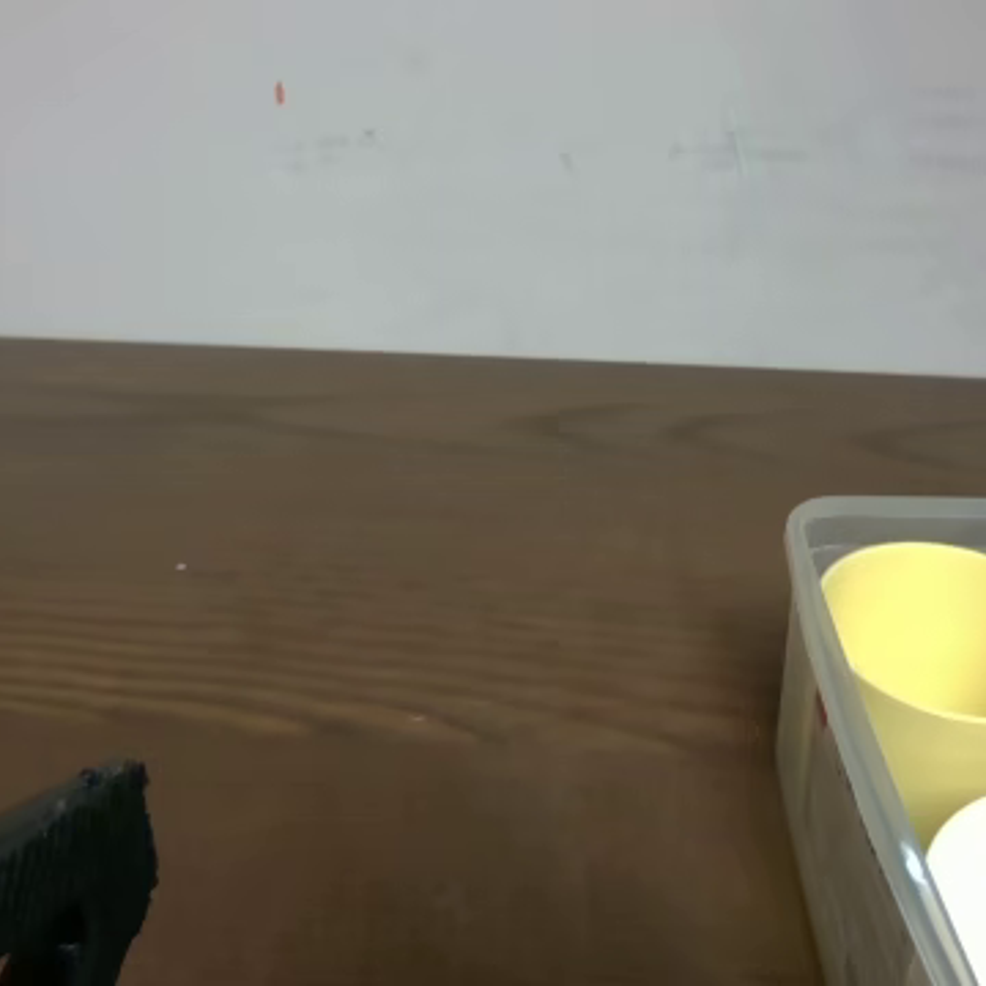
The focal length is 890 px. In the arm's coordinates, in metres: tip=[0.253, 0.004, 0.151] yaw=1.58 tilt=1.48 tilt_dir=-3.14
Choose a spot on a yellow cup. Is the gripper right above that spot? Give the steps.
Yellow cup: pixel (970, 642)
Spot straight below the gripper: below the image
Gap right in the image: about 0.131 m
Gap up in the image: about 0.151 m
Image right, in the arm's axes = (cos(yaw), sin(yaw)) = (cos(1.58), sin(1.58)) = (-0.009, 1.000)
Image up, in the arm's axes = (-sin(yaw), cos(yaw)) = (-1.000, -0.009)
Move = gap right * image right + gap up * image up = 0.131 * (-0.009, 1.000) + 0.151 * (-1.000, -0.009) = (-0.152, 0.130) m
Target = tip + move = (0.253, 0.004) + (-0.152, 0.130) = (0.101, 0.134) m
Distance to move = sqrt((-0.152)^2 + 0.130^2) = 0.200 m
Lined up (within 0.02 m)? 0.200 >= 0.02, so no
